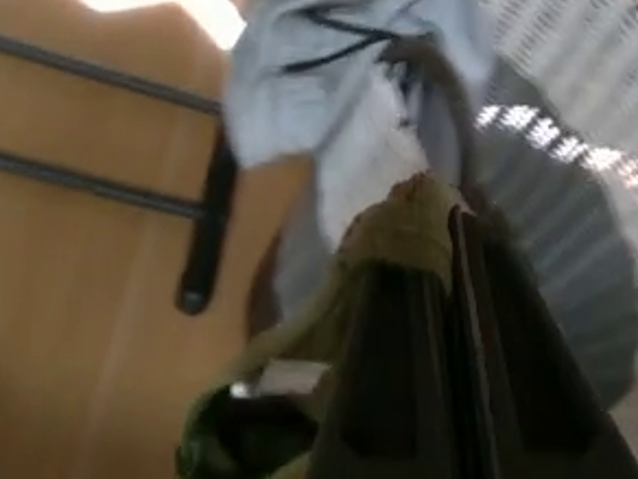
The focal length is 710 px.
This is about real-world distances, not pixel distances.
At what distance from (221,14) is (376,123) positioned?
602mm

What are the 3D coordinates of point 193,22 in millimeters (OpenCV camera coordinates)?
(-164, -285, 969)

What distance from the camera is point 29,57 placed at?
88.6 centimetres

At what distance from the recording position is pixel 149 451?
757mm

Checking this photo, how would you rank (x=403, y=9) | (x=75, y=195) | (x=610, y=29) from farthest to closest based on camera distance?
(x=75, y=195)
(x=610, y=29)
(x=403, y=9)

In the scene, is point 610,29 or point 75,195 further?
point 75,195

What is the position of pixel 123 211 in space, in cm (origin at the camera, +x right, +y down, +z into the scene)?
(-22.5, -3.1, 85.0)

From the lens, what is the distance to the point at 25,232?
808 millimetres

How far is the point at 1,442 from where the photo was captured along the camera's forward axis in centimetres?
72.3

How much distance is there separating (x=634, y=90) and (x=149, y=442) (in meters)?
0.602

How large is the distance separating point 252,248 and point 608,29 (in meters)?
0.462

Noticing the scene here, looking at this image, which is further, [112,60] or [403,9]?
[112,60]

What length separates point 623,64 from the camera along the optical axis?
0.647 meters

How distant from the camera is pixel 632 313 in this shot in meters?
0.662

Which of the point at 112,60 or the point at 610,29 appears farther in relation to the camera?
the point at 112,60

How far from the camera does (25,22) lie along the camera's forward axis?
2.956 ft

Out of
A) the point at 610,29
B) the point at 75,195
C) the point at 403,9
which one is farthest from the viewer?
the point at 75,195

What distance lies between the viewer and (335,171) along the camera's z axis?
50.7 cm

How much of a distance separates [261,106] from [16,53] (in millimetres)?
492

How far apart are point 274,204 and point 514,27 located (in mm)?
359

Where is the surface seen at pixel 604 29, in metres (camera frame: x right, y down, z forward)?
(0.268, -0.197, 0.651)

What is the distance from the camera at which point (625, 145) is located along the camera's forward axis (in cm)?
66.4

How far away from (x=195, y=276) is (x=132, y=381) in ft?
0.430
